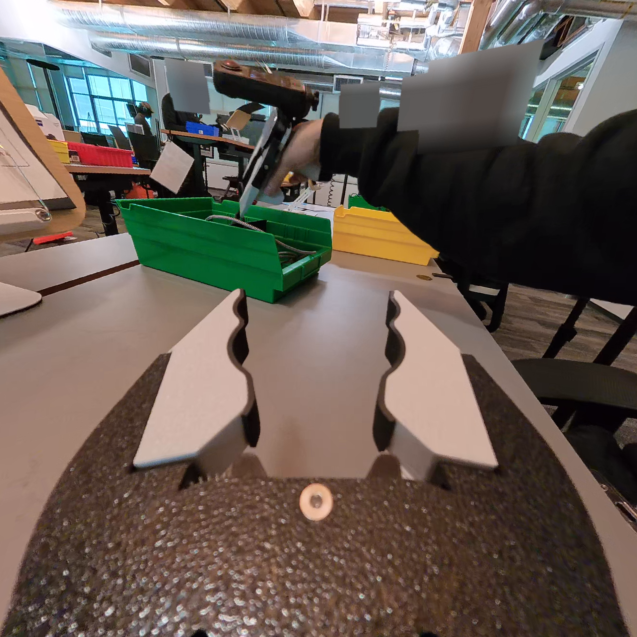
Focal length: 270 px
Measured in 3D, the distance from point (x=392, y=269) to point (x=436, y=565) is 62.9 cm.
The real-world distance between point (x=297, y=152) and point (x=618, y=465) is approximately 52.1 cm.
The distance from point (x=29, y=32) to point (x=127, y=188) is 641.6 cm.
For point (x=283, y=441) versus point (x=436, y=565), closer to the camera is point (x=436, y=565).
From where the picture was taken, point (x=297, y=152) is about 37.1 cm away.
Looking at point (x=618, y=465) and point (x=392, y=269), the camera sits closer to point (x=618, y=465).
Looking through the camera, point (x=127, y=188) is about 183.0 cm away.
